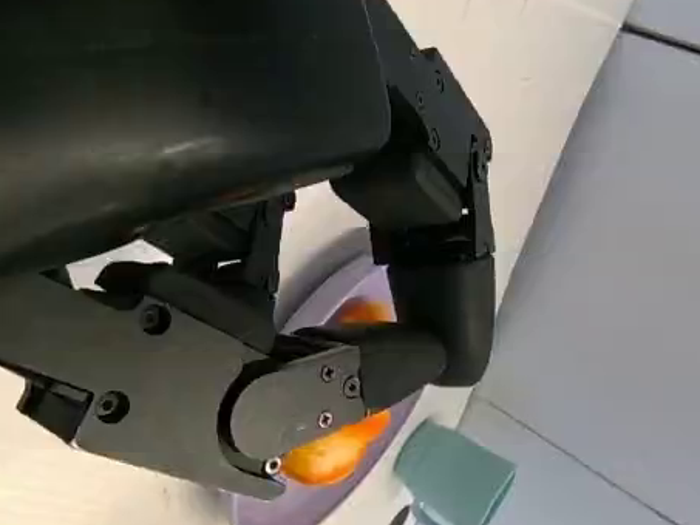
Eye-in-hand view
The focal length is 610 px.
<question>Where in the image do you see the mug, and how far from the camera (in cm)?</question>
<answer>(453, 477), 49.5 cm</answer>
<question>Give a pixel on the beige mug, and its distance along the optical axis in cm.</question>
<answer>I can't tell, because I don't see any beige mug.</answer>
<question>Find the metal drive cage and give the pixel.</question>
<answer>I can't spot any metal drive cage.</answer>
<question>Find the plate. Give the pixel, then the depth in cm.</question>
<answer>(291, 510), 36.3 cm</answer>
